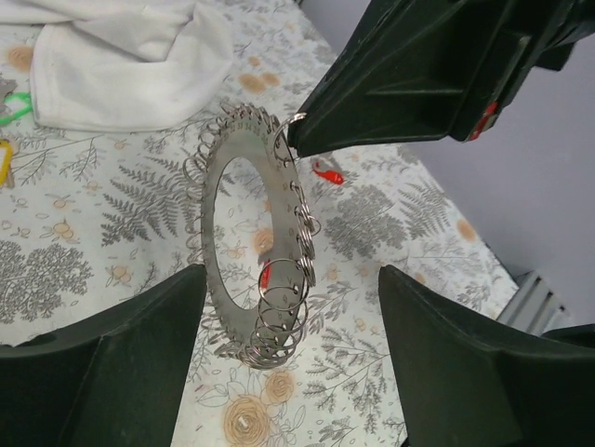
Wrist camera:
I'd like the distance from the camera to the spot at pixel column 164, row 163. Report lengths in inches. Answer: Looks like 15.0 in.
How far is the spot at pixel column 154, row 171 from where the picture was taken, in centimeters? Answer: 37.1 cm.
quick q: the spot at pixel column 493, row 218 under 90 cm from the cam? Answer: Yes
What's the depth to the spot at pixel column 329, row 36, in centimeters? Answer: The camera is 75.8 cm from the spot at pixel column 329, row 36.
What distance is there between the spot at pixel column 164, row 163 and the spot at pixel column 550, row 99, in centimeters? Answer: Around 56.0 cm.
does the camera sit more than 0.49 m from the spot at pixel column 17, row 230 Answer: No
